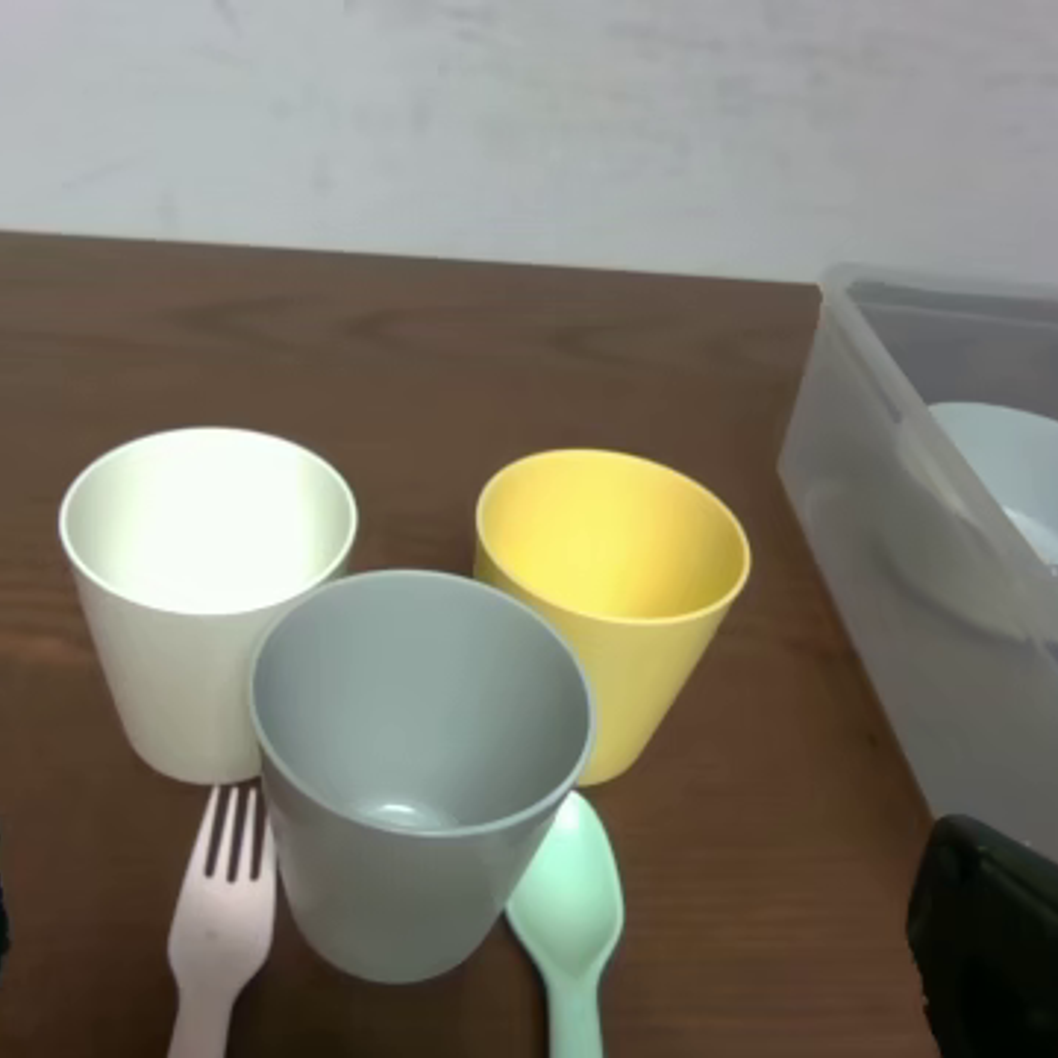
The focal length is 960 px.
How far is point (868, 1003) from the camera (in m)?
0.253
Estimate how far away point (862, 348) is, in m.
0.348
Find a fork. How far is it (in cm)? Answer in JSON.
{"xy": [224, 900], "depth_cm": 25.1}
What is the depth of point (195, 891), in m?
0.252
